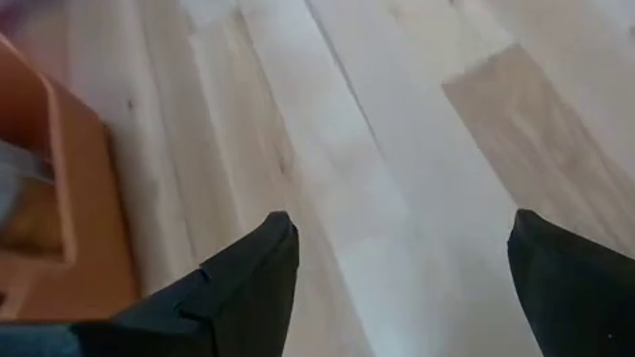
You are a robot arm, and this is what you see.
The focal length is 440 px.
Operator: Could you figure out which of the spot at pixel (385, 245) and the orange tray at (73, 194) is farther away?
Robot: The orange tray at (73, 194)
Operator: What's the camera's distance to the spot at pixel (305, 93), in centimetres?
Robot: 26.6 cm
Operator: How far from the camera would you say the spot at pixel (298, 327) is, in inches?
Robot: 8.6 in
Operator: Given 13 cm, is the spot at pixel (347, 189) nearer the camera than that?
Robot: No
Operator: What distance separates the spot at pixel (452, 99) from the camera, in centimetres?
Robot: 22.4 cm
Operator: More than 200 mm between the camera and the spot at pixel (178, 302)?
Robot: No
